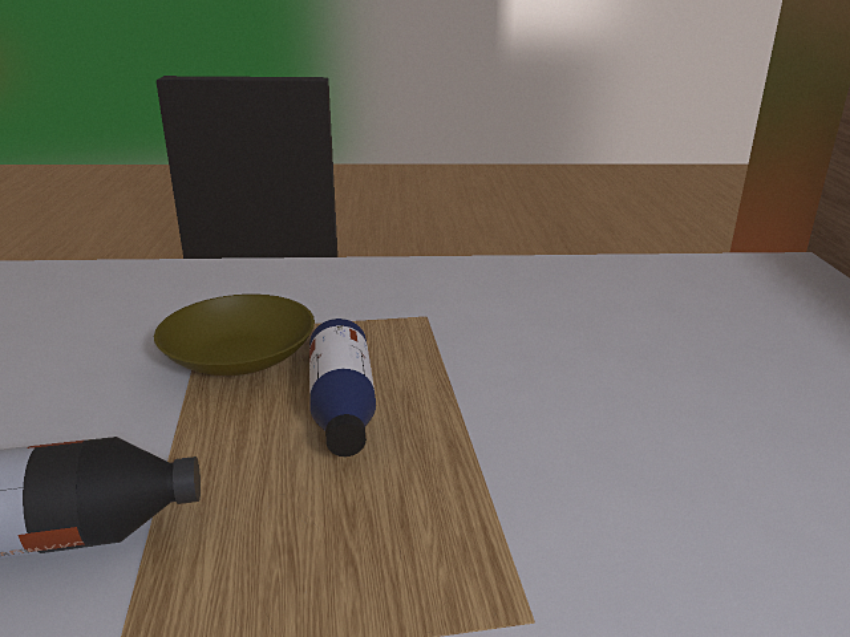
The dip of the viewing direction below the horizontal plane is 27°.
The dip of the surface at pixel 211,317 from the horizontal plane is 45°.
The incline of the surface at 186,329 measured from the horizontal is 45°.
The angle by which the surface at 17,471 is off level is 21°.
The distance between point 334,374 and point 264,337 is 18.4 centimeters.
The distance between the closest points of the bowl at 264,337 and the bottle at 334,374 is 0.5 centimeters.
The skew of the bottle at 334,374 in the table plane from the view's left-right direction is 82°.
